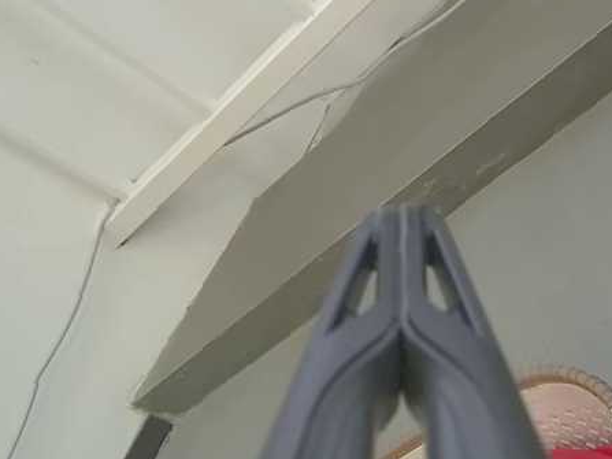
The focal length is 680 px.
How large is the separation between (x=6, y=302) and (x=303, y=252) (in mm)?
423

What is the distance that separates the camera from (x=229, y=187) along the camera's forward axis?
44.49 inches

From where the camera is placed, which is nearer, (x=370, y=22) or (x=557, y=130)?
(x=557, y=130)

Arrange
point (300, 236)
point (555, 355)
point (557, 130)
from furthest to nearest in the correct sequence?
point (300, 236) → point (557, 130) → point (555, 355)

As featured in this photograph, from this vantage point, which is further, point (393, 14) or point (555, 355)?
point (393, 14)

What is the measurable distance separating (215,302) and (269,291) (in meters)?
0.146

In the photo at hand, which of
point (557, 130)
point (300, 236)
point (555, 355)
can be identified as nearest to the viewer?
point (555, 355)

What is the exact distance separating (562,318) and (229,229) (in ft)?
2.097

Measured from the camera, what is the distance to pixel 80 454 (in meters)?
1.067

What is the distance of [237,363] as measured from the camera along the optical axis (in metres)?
1.031

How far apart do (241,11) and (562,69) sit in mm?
518

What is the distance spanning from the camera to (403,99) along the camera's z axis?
0.933 metres

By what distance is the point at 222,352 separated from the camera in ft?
3.334

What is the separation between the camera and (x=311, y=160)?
3.482ft

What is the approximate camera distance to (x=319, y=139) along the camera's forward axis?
3.588 feet

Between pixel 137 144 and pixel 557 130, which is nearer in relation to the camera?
pixel 557 130

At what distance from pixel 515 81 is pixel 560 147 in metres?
0.092

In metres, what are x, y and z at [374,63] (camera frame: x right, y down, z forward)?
(0.112, -0.268, 1.063)

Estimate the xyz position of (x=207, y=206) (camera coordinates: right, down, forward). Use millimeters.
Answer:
(-158, -39, 1115)

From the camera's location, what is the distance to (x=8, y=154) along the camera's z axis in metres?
0.964

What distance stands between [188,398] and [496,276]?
572 millimetres

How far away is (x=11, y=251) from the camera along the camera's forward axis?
98.2 cm

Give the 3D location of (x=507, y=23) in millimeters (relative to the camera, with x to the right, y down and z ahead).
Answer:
(257, -261, 815)
